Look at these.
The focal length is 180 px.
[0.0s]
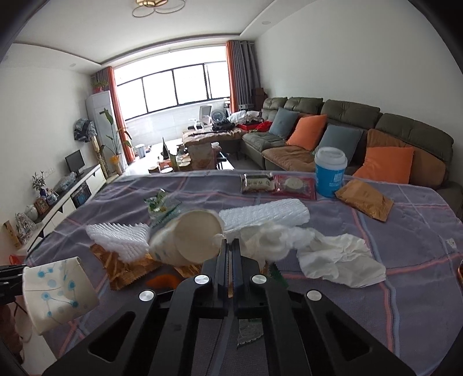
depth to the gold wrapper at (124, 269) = 17.1 cm
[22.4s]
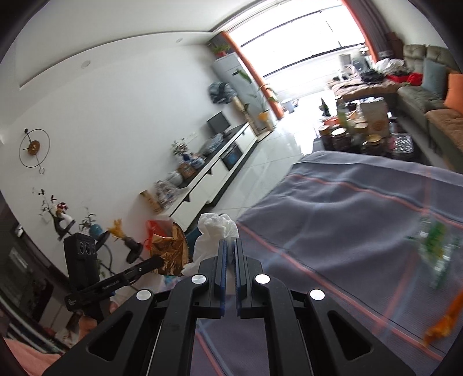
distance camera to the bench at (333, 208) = 21.3 cm
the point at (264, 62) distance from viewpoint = 359.9 cm
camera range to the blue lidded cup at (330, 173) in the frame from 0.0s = 25.8 cm
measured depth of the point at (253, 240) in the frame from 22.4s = 26.8 cm
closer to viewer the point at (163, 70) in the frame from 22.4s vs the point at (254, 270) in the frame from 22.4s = the point at (254, 270) in the frame from 22.4s
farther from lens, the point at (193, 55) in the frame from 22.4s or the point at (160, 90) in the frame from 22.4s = the point at (193, 55) in the frame from 22.4s
